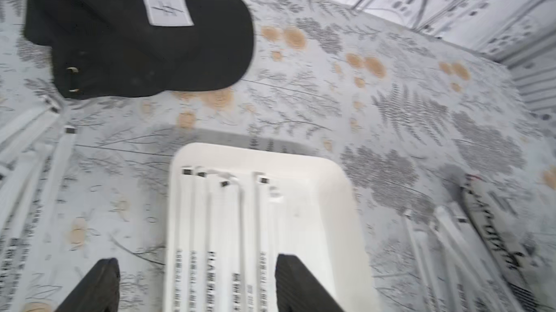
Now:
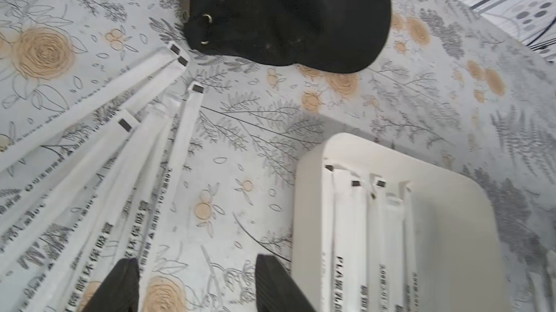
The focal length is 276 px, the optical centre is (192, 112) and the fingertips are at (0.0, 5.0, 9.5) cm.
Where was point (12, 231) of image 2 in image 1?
out of view
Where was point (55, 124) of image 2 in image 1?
out of view
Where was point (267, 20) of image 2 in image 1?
[125, 61]
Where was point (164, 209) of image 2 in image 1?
[37, 241]
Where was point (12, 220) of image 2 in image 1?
out of view
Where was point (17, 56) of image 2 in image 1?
out of view
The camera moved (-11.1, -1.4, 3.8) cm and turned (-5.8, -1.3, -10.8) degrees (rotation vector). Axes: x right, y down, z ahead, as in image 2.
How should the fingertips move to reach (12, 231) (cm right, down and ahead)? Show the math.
Match in image 1: out of view, so can't triangulate
Depth by eye ≈ 15.7 cm
Right of the camera ≈ -10.3 cm
Down from the camera ≈ 6.4 cm
Offset = (right, down, depth) − fingertips = (-10.3, 6.4, 15.7) − (0.0, 5.0, 9.5) = (-10.3, 1.4, 6.2) cm
Between the fingers? no
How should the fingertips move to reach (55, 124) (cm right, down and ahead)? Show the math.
Match in image 1: out of view, so can't triangulate
Depth by eye ≈ 18.1 cm
Right of the camera = (x − centre x) × depth ÷ focal length = (55 − 192) × 18.1 ÷ 276 = -9.0 cm
Down from the camera = (y − centre y) × depth ÷ focal length = (124 − 112) × 18.1 ÷ 276 = 0.8 cm
Offset = (right, down, depth) − fingertips = (-9.0, 0.8, 18.1) − (0.0, 5.0, 9.5) = (-9.0, -4.2, 8.6) cm
Between the fingers? no
